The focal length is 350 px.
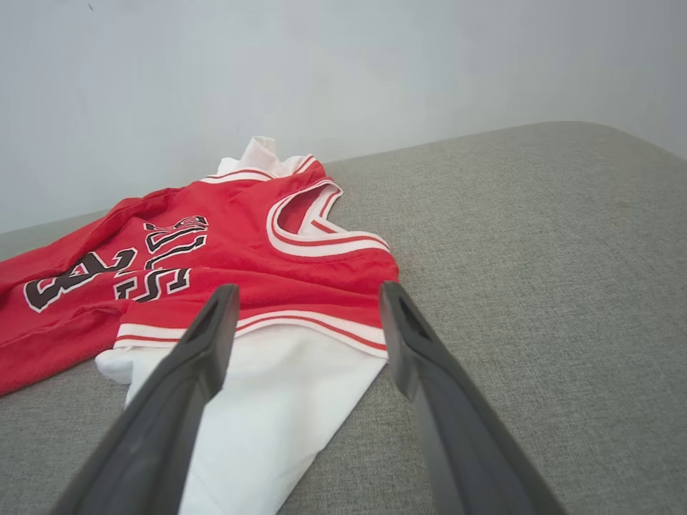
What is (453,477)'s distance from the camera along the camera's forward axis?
61mm

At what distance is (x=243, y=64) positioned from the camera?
1.744ft

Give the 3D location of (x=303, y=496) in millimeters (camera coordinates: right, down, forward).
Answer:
(-17, 103, 141)

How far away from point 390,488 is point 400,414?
0.032 metres

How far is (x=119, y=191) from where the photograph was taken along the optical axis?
0.622 meters

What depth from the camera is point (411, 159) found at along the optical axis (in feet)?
1.306

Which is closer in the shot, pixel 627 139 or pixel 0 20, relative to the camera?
pixel 627 139

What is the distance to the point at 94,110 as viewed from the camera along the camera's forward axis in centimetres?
55.4

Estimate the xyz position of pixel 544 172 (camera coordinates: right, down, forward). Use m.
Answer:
(0.174, -0.073, 0.319)

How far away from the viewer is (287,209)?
1.018 feet

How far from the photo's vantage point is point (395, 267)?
21.5 centimetres

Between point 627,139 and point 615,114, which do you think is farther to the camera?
point 615,114

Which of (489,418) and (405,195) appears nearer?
(489,418)

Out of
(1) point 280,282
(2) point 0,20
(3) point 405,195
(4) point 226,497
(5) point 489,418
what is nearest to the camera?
(5) point 489,418

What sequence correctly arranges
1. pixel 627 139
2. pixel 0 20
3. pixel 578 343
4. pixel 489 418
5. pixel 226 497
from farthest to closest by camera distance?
pixel 0 20, pixel 627 139, pixel 578 343, pixel 226 497, pixel 489 418

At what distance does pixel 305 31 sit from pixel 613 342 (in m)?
0.529

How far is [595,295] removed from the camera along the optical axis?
0.198 m

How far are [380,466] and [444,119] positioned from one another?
55.1 centimetres

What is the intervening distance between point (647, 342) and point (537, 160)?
0.218 metres

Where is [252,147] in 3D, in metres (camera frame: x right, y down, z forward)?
(-0.095, -0.113, 0.367)

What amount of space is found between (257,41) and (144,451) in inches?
22.93

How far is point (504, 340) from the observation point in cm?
18.3

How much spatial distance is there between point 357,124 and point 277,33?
170 mm
